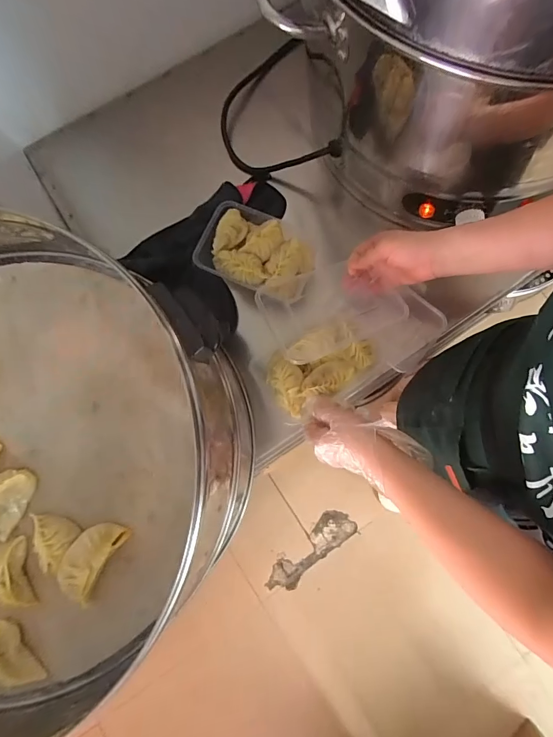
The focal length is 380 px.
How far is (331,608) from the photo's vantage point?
1.300 metres

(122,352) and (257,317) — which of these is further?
(257,317)

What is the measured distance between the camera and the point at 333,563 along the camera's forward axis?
51.76 inches

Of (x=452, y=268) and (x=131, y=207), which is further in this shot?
(x=131, y=207)

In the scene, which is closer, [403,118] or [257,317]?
[403,118]

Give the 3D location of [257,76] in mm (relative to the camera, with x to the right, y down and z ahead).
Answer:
(-24, -513, 673)

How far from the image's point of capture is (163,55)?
0.823 meters

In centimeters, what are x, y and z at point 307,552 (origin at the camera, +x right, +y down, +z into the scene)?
(13.0, 64.2, 133.7)

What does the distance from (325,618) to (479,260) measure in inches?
51.86

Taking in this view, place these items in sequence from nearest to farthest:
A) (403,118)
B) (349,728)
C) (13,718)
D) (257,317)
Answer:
1. (13,718)
2. (403,118)
3. (257,317)
4. (349,728)

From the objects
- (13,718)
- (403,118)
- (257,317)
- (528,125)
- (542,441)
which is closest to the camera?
(542,441)

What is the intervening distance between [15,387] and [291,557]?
1.118 metres

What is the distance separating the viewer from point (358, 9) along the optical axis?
1.051ft

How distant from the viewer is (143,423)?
1.557 ft

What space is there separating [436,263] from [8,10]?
0.790 m

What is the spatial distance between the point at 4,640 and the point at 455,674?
140.6cm

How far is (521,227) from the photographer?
38.0 cm

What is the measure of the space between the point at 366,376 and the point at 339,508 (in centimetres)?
97.4

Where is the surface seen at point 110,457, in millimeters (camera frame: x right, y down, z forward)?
(-179, 101, 471)

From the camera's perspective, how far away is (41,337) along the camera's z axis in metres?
0.508

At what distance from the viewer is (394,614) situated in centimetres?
127.3

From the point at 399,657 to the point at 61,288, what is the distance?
4.777 ft

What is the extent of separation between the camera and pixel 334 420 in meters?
0.445
